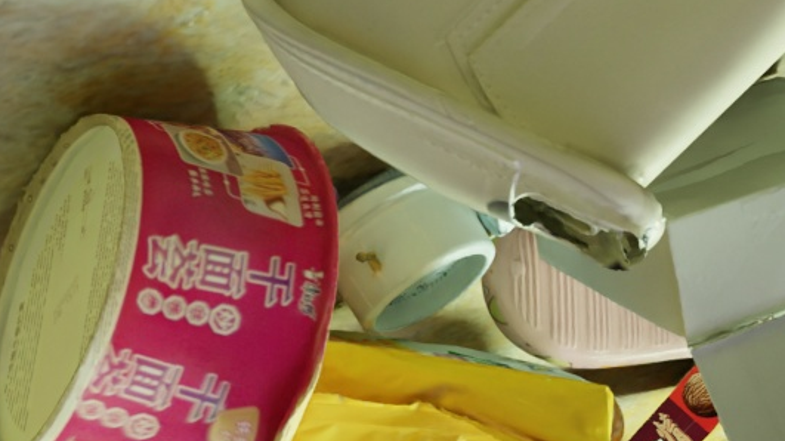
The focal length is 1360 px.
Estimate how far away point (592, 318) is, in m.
0.736
